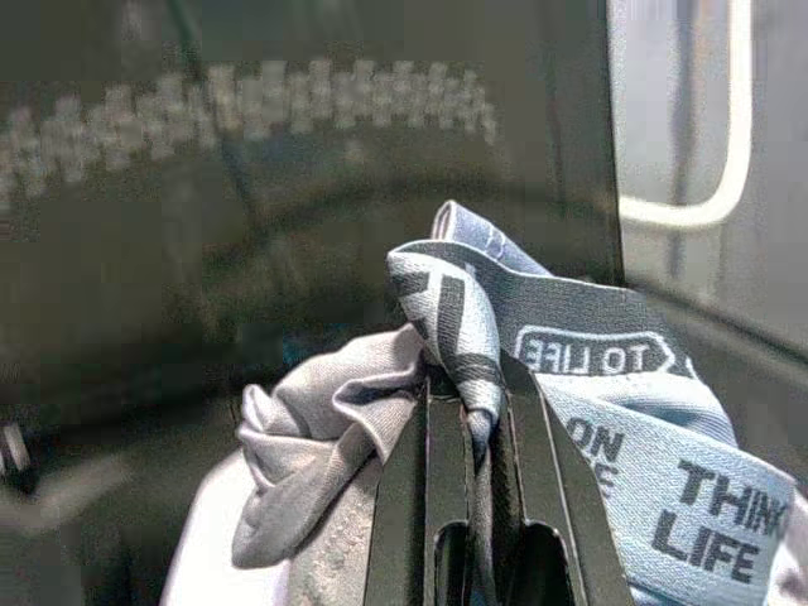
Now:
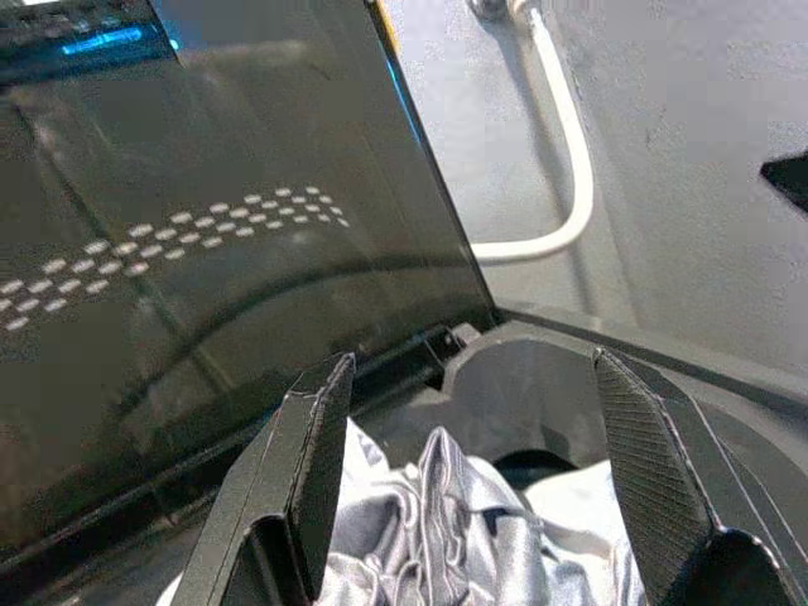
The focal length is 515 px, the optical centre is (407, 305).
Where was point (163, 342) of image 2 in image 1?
[240, 220]
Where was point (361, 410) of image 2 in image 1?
hidden
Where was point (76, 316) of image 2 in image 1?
[150, 163]
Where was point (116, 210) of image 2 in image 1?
[222, 45]
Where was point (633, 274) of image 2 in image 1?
[733, 280]
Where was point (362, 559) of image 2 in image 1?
hidden
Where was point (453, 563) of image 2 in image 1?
hidden
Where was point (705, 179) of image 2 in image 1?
out of view
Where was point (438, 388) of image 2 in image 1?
hidden
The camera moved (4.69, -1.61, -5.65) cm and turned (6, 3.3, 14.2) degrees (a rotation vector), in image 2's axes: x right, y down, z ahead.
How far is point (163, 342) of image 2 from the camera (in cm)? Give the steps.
Same point in image 1: (240, 220)
Lens distortion: small
With the camera's turn undone = (240, 220) rotated by (-6, -3.3, -14.2) degrees = (199, 321)
Disparity in x = 199 − 163 = 36 px
Pixels from centre = 199 − 407 = -208 px
Depth = (focal length × move right − pixels from centre × move ahead) / disparity = (515 × 4.69 − (-208) × (-5.65)) / 36 = (2415.35 − 1175.2) / 36 = 1240.15 / 36 = 34.4 cm
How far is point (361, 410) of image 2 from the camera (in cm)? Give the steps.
Same point in image 1: hidden, so can't triangulate
Depth by eye ≈ 37.7 cm
